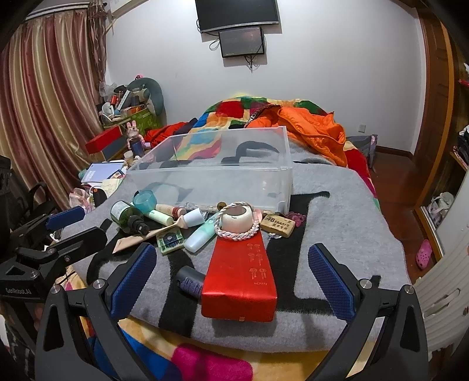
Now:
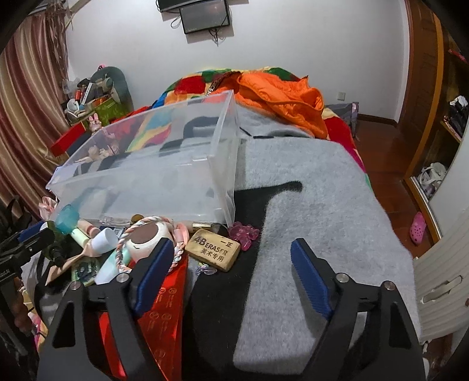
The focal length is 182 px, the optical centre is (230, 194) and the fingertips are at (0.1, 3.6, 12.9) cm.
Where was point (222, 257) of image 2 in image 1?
[286, 228]
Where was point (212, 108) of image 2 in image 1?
[264, 136]
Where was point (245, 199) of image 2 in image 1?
[294, 200]
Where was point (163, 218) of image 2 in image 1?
[247, 203]
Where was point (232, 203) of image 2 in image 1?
[289, 200]
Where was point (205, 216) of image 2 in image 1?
[269, 207]
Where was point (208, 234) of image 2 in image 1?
[275, 216]
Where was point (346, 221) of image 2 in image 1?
[355, 215]
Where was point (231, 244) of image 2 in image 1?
[290, 221]
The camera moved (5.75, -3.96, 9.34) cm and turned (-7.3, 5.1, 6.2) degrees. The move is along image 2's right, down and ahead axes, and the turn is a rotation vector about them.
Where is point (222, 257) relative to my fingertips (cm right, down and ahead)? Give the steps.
Same point in image 1: (286, 228)
Lens distortion: small
Corrected for the turn = (286, 228) rotated by (7.3, -5.1, -6.2) degrees = (270, 199)
Disparity in y = 199 − 257 = -58 px
Pixels from centre = 199 − 194 = 5 px
Depth = (focal length × move down − pixels from centre × move ahead) ÷ disparity = (182 × (-3.96) − 5 × 9.34) ÷ (-58) = (-720.72 − 46.7) ÷ (-58) = -767.42 ÷ (-58) = 13.2 cm
Right of the camera ≈ -0.6 cm
Down from the camera ≈ 4.8 cm
Offset = (right, down, depth) − fingertips = (-0.6, 4.8, 13.2) − (0.1, 3.6, 12.9) = (-0.7, 1.2, 0.3) cm
Would the fingertips close on that exact spot? maybe
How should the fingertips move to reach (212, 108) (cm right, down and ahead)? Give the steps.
Same point in image 1: (264, 136)
Lens distortion: too large to triangulate
Estimated depth ≈ 23.6 cm
Right of the camera ≈ -2.5 cm
Down from the camera ≈ -12.2 cm
Offset = (right, down, depth) − fingertips = (-2.5, -12.2, 23.6) − (0.1, 3.6, 12.9) = (-2.6, -15.8, 10.7) cm
Would the fingertips close on that exact spot? no
